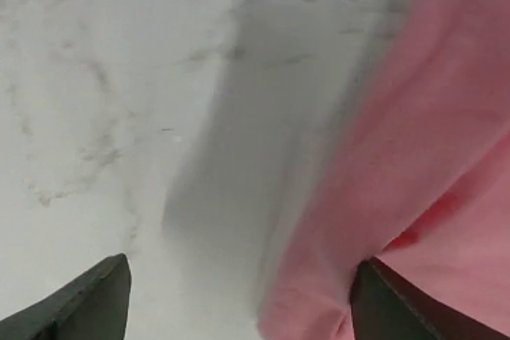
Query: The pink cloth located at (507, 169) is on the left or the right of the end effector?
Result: Right.
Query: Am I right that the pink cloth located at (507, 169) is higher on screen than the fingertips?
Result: Yes.
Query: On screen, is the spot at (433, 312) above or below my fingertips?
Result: Below.
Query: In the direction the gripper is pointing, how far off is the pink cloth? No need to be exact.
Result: About 1cm.
